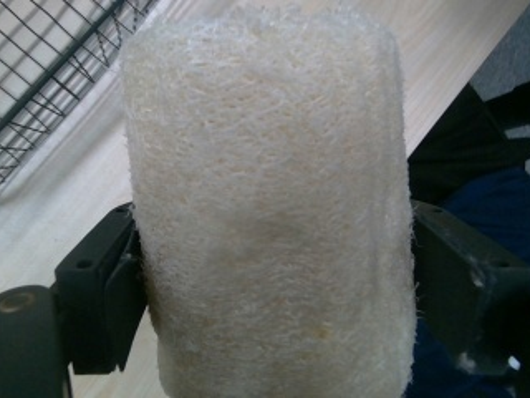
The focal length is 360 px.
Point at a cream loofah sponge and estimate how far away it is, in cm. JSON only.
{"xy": [270, 199], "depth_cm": 6.4}
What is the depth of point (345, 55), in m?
0.061
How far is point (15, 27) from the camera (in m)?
0.210
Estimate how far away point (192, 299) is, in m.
0.072
